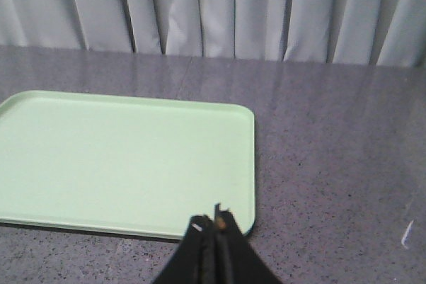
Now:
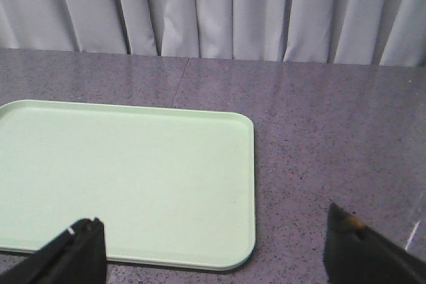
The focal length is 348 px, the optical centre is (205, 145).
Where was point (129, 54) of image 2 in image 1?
[135, 52]
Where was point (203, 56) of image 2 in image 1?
[206, 55]
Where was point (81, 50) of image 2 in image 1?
[88, 48]
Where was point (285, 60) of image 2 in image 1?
[285, 59]
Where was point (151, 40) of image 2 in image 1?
[156, 39]
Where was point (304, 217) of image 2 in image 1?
[302, 198]
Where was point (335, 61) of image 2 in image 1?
[334, 61]
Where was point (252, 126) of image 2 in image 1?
[253, 117]
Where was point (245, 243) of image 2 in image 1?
[245, 221]
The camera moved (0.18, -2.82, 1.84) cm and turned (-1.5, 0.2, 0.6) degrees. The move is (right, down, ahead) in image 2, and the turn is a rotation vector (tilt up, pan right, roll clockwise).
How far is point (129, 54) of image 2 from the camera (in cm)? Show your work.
In image 1: (135, 52)
Lens distortion: small
With the camera's turn undone = (135, 52) rotated by (1.5, -0.2, -0.6) degrees = (132, 43)
Parallax in y = 43 - 54 = -11 px
Pixels from centre = 43 - 145 = -102 px
Depth = (focal length × move down - pixels from centre × move ahead) / parallax = (348 × (-2.82) - (-102) × 1.84) / (-11) = (-981.36 - (-187.68)) / (-11) = -793.68 / (-11) = 72.2 cm
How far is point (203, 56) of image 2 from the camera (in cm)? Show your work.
In image 1: (206, 55)
Lens distortion: small
With the camera's turn undone = (206, 55) rotated by (1.5, -0.2, -0.6) degrees = (204, 45)
Parallax in y = 45 - 56 = -11 px
Pixels from centre = 45 - 145 = -100 px
Depth = (focal length × move down - pixels from centre × move ahead) / parallax = (348 × (-2.82) - (-100) × 1.84) / (-11) = (-981.36 - (-184)) / (-11) = -797.36 / (-11) = 72.5 cm
